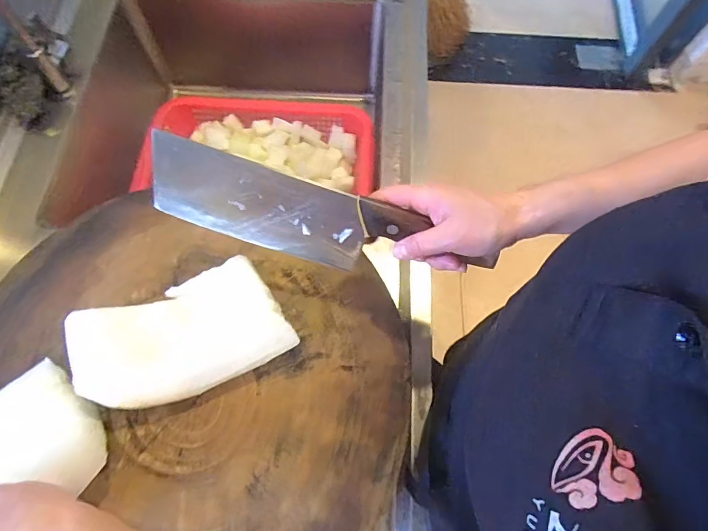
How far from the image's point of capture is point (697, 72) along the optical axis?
1.660 metres

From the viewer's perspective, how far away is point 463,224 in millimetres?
343

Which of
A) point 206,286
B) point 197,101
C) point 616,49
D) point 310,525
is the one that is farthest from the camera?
point 616,49

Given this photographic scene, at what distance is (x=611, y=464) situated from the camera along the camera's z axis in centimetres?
15.7

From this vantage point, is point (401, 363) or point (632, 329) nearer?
point (632, 329)

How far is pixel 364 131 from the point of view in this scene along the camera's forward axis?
2.817ft

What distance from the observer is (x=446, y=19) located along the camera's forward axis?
1.677 metres

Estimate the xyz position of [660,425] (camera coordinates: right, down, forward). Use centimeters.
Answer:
(11.5, 6.0, 15.7)

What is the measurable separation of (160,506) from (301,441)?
13.6 centimetres

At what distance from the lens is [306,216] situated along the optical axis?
0.387 meters

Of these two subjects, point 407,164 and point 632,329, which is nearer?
point 632,329

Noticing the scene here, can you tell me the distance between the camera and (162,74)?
94.4cm

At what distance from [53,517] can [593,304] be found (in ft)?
1.195

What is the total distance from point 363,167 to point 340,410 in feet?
1.933

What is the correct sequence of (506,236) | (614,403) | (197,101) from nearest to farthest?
(614,403), (506,236), (197,101)

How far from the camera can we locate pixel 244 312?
16.44 inches

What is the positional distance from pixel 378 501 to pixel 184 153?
1.170ft

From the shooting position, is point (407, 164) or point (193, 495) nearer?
point (193, 495)

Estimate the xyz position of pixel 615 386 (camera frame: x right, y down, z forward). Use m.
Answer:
(0.110, 0.051, 0.177)

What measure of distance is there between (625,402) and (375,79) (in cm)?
91.2

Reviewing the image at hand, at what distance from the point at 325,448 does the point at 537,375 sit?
252 millimetres

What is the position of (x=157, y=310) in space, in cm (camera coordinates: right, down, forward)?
(-19.7, 4.5, 42.0)

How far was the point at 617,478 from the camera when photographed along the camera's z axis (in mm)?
153
